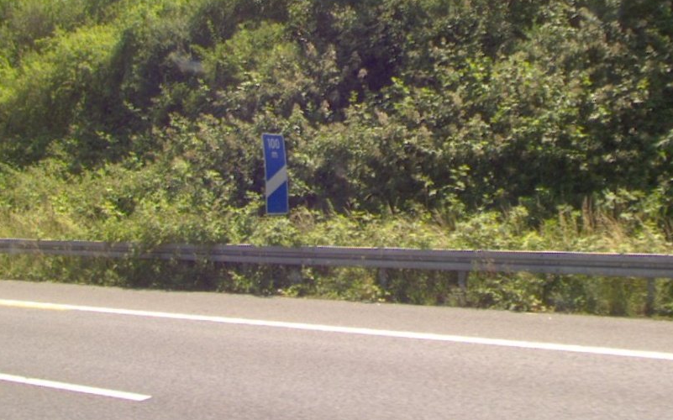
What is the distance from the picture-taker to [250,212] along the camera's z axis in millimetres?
15617

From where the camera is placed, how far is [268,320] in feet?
34.9

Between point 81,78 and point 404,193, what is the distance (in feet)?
42.5

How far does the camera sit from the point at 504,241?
549 inches

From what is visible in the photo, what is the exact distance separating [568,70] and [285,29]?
321 inches

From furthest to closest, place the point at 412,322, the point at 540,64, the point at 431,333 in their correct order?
the point at 540,64
the point at 412,322
the point at 431,333

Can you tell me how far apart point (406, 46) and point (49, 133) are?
38.5 ft

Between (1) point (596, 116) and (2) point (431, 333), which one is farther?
(1) point (596, 116)

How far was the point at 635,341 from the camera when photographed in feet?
30.6

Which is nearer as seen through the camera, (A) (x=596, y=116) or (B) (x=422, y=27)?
(A) (x=596, y=116)

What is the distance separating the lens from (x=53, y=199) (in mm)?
20586

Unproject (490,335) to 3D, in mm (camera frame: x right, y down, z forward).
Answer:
(1753, 1387, 9695)

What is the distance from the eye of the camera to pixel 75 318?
10.7 metres

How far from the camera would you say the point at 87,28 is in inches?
1087

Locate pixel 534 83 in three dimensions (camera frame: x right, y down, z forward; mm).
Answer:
(3851, -2396, 16549)

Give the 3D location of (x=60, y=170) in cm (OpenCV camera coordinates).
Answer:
(-775, -105, 2250)

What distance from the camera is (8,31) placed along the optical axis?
3226 centimetres

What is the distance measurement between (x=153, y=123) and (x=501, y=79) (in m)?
9.85

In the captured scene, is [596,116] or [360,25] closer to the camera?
[596,116]

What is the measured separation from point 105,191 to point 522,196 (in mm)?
9687

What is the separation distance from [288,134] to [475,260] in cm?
678

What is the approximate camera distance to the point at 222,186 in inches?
676

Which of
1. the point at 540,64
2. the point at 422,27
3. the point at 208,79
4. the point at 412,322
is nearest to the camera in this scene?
the point at 412,322
